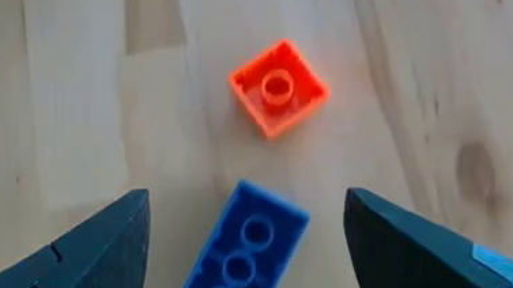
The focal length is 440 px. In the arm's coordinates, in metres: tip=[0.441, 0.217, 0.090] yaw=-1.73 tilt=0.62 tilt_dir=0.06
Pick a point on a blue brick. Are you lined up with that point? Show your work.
Blue brick: pixel (241, 271)
Spot straight below the gripper: (263, 219)
Gap right in the image ≈ -0.009 m
Gap up in the image ≈ -0.021 m
Image right, in the arm's axes = (cos(yaw), sin(yaw)) = (cos(-1.73), sin(-1.73)) = (-0.159, -0.987)
Image up, in the arm's axes = (-sin(yaw), cos(yaw)) = (0.987, -0.159)
Move = gap right × image right + gap up × image up = -0.009 × (-0.159, -0.987) + (-0.021) × (0.987, -0.159) = (-0.019, 0.012) m
Goal = tip + move = (0.441, 0.217) + (-0.019, 0.012) = (0.422, 0.229) m
Distance to move = √((-0.019)² + 0.012²) = 0.022 m
Lined up (within 0.02 m)? 0.022 ≥ 0.02, so no
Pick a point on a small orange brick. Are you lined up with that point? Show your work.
Small orange brick: pixel (279, 88)
Spot straight below the gripper: (263, 219)
Gap right in the image ≈ 0.008 m
Gap up in the image ≈ 0.055 m
Image right, in the arm's axes = (cos(yaw), sin(yaw)) = (cos(-1.73), sin(-1.73)) = (-0.159, -0.987)
Image up, in the arm's axes = (-sin(yaw), cos(yaw)) = (0.987, -0.159)
Move = gap right × image right + gap up × image up = 0.008 × (-0.159, -0.987) + 0.055 × (0.987, -0.159) = (0.053, -0.017) m
Goal = tip + move = (0.441, 0.217) + (0.053, -0.017) = (0.494, 0.200) m
Distance to move = √(0.053² + (-0.017)²) = 0.056 m
Lined up (within 0.02 m)? 0.056 ≥ 0.02, so no
